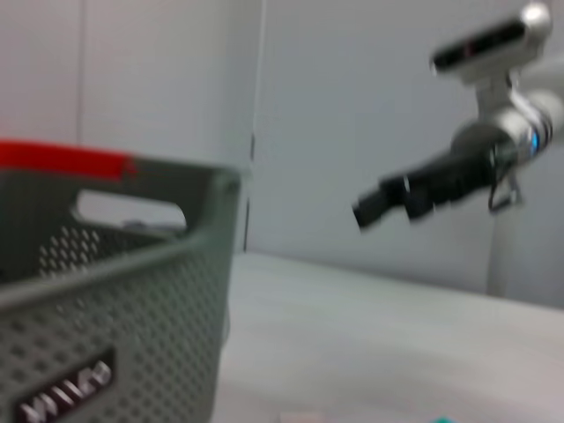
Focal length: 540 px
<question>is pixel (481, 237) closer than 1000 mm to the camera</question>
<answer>yes</answer>
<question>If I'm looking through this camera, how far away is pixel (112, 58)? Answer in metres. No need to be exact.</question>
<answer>Depth: 0.58 m.</answer>
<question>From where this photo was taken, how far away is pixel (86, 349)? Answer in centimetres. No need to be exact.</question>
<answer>Depth: 24 cm.</answer>
